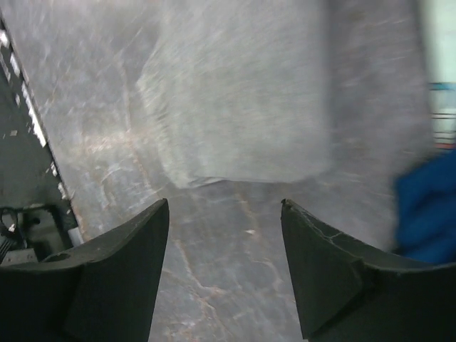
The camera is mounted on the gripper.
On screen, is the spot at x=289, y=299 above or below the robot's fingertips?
below

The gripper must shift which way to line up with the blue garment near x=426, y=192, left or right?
right

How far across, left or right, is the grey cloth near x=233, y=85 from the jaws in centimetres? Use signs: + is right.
0.5

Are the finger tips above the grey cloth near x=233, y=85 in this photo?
no

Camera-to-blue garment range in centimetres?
23.4

